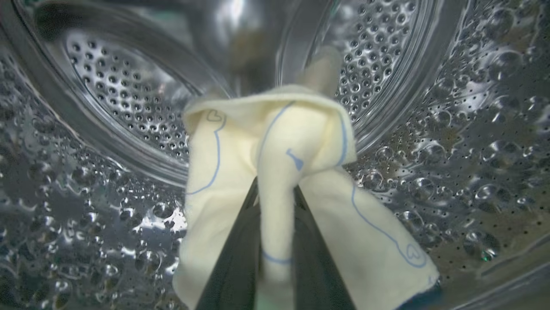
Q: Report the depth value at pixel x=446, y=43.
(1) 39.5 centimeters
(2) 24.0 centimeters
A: (2)
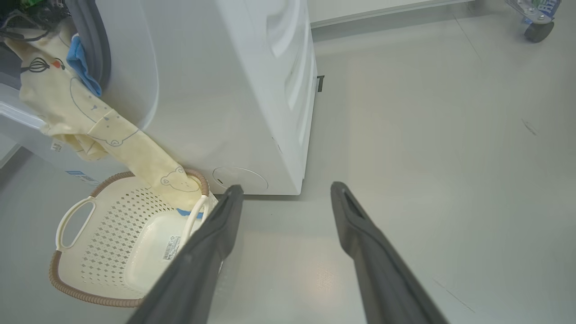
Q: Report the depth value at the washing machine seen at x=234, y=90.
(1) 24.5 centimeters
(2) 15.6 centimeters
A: (1)
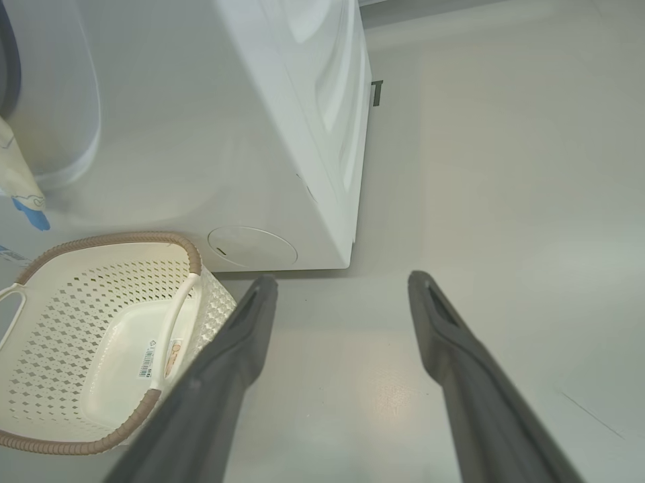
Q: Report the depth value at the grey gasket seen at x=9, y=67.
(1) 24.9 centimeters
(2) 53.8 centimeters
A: (1)
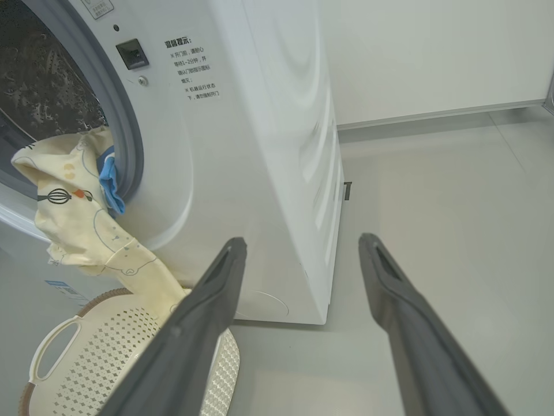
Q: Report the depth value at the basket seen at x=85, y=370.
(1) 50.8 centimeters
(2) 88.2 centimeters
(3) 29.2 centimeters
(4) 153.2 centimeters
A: (1)
